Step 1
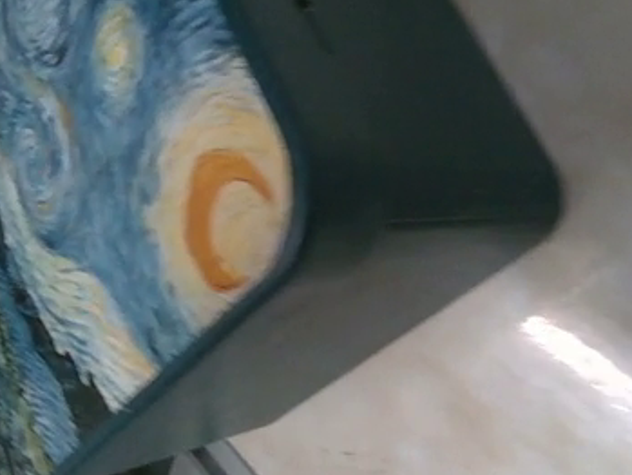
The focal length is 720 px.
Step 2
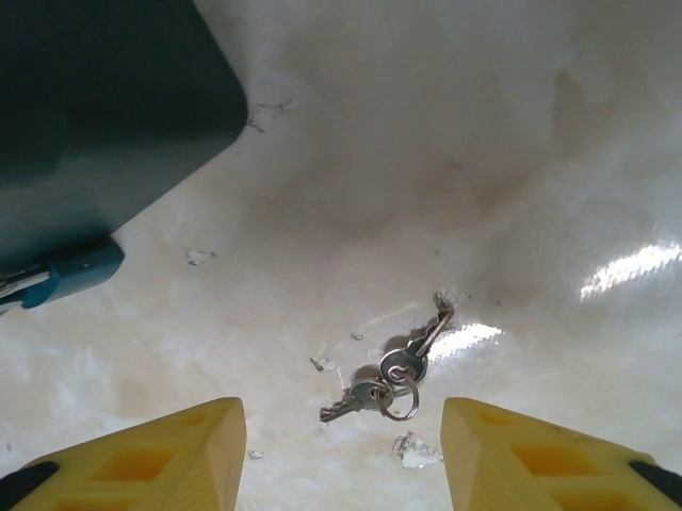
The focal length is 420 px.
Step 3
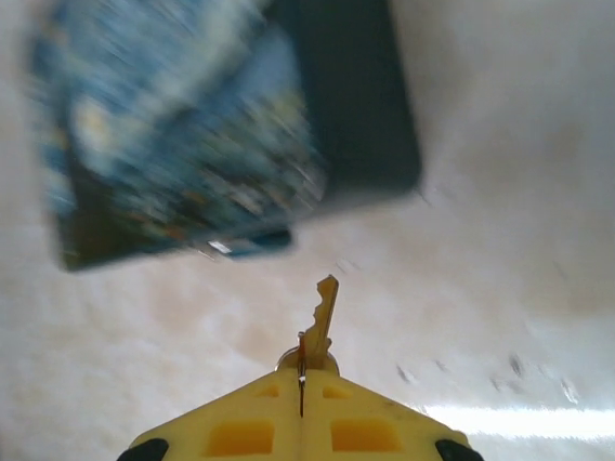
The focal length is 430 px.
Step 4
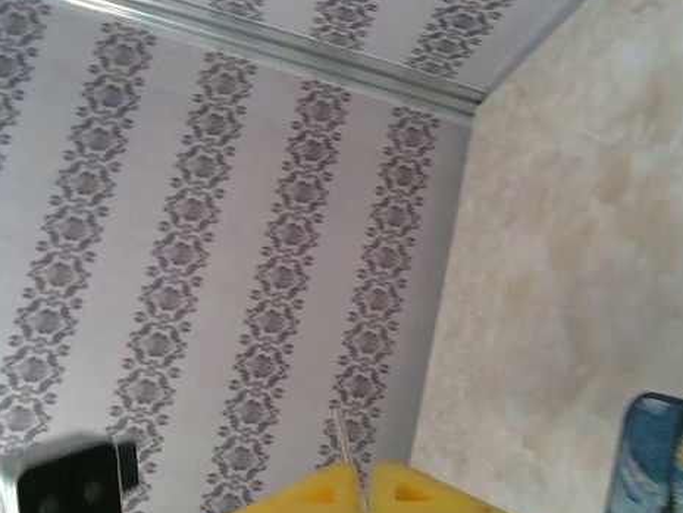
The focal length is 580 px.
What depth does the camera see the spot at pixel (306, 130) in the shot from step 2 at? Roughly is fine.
about 11 centimeters

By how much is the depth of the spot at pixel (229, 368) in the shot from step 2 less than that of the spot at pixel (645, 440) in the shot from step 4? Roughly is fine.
6 centimeters

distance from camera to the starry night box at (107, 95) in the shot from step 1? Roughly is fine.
about 12 centimeters

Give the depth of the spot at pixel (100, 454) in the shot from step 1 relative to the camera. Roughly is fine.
about 13 centimeters

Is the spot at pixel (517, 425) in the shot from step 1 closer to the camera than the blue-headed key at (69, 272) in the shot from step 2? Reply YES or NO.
NO

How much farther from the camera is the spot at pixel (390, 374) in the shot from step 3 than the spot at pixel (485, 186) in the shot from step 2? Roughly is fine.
8 centimeters

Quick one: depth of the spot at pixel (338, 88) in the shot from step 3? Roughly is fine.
about 12 centimeters

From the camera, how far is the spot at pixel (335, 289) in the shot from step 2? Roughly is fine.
about 13 centimeters

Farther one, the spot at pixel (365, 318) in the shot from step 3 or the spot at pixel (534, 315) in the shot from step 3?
the spot at pixel (365, 318) in the shot from step 3

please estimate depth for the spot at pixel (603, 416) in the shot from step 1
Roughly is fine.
about 14 centimeters

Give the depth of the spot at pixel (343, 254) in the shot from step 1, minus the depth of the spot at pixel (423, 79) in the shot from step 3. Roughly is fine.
-7 centimeters

